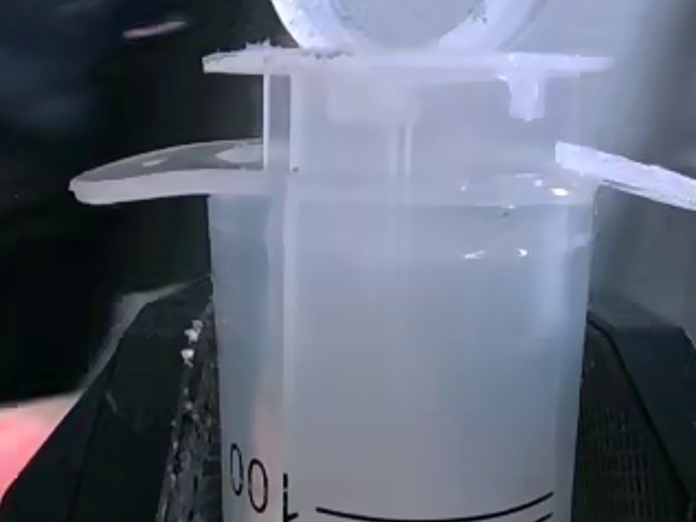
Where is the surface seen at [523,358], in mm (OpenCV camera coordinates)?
(15, 9, 77)

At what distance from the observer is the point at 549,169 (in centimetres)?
7.8

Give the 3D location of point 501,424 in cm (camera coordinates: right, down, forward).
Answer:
(1.3, 1.4, 7.7)

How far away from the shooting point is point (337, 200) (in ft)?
0.24

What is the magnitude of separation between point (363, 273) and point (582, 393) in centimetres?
2.9

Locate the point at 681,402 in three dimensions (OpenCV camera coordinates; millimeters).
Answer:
(28, 12, 76)

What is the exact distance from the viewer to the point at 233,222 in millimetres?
80

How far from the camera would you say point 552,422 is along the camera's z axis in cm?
8.0

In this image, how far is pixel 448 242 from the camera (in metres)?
0.07

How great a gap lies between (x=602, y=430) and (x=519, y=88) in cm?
3.3

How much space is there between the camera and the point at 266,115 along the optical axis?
7.9cm

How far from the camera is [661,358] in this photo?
8.1 cm

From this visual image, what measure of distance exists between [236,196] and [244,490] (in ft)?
0.09

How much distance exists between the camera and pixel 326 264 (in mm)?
75

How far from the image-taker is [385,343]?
7.5 centimetres

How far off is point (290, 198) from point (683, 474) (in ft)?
0.13
